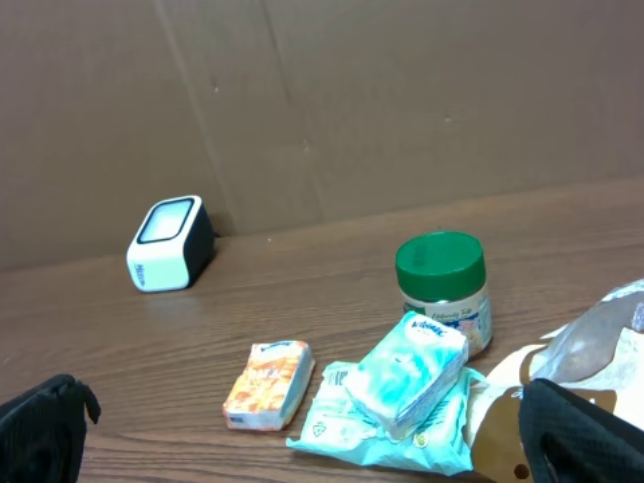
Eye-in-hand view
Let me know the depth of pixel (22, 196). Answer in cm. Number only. 76.2
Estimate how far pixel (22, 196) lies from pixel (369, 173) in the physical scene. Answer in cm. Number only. 62.3
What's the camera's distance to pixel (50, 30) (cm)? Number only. 60.6
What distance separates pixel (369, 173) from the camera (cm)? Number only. 61.5
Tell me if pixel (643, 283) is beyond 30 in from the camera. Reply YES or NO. NO
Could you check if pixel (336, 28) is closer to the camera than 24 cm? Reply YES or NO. NO
